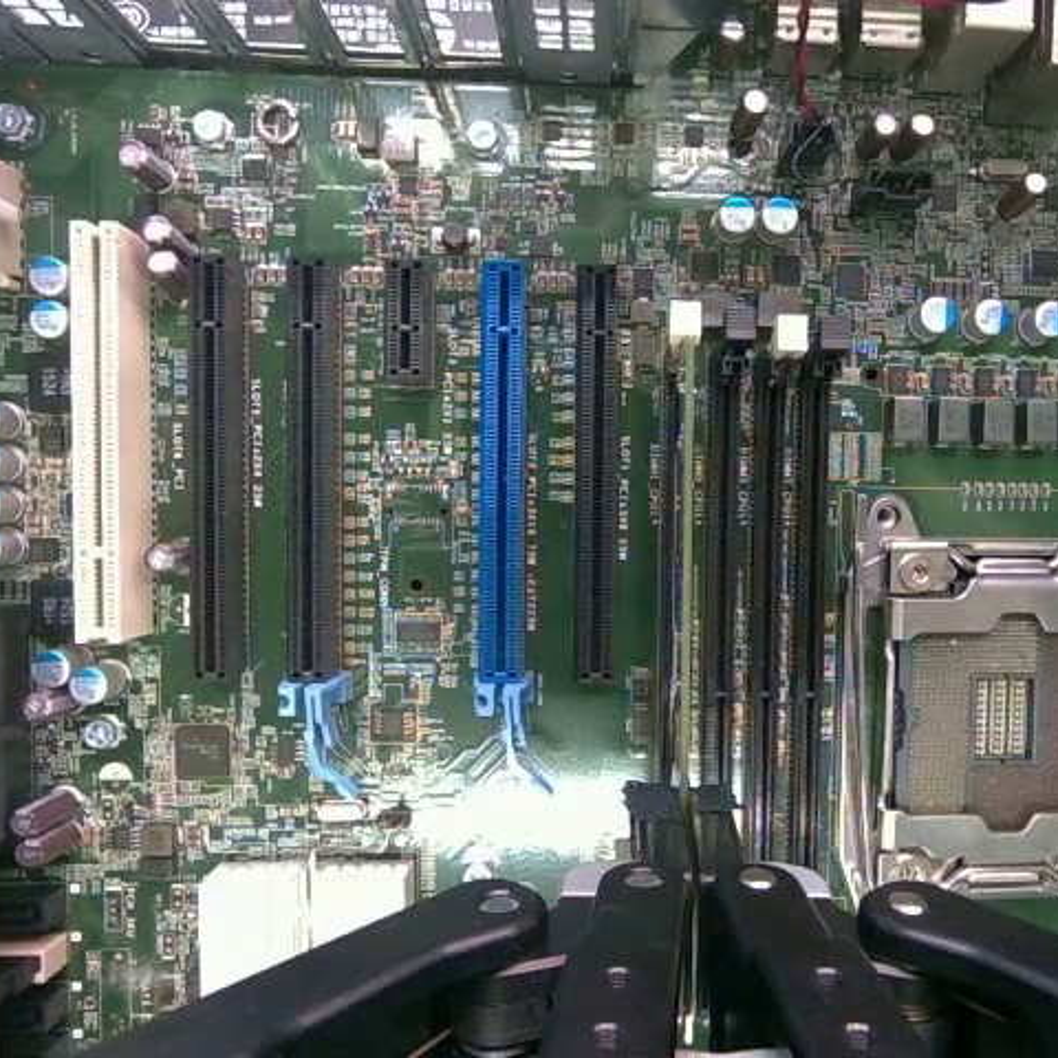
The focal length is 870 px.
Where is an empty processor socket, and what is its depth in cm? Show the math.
Pixel: (1006, 706)
Edges: (1007, 895), (1017, 538)
Size in the image = √((1017 - 1007)² + (895 - 538)²) = 357 px
Physical size ≈ 8.4 cm
Depth = focal length × physical size / size in the image = 870 × 8.4 / 357 = 20.5 cm
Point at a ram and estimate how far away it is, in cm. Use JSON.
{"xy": [688, 596], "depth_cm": 18.9}
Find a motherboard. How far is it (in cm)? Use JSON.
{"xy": [417, 598], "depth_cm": 19.6}
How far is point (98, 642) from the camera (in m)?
0.18
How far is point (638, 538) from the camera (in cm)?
19.9
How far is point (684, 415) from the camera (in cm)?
18.7
